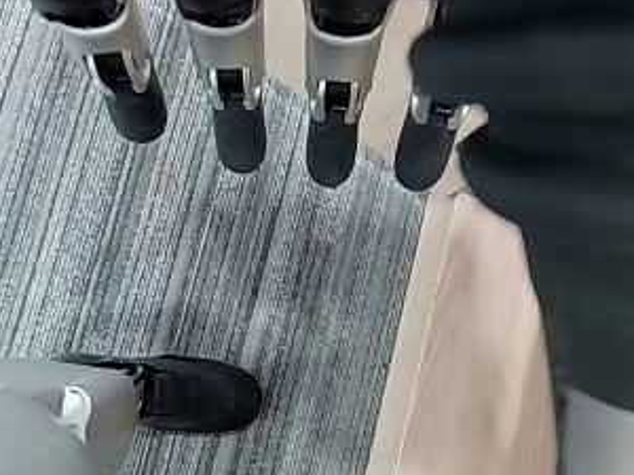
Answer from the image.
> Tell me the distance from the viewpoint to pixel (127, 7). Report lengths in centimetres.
14.2 cm
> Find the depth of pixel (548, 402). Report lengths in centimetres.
59.0 cm
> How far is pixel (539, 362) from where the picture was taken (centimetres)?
59.7 cm
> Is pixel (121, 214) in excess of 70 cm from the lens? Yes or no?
no
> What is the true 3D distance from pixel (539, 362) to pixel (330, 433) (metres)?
0.200 m
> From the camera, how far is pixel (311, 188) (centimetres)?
63.9 cm
